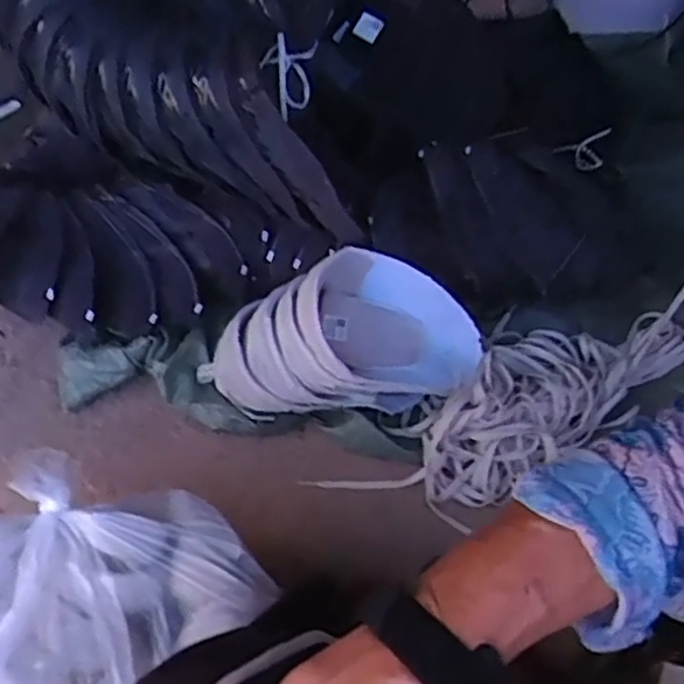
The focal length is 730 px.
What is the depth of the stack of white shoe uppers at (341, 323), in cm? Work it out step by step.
Endpoints: (199, 369), (483, 357)
Real size ≈ 29.7 cm
Size in the image = √((483 − 199)² + (369 − 357)²) = 284 px
Depth = focal length × real size / size in the image = 730 × 29.7 / 284 = 76.3 cm
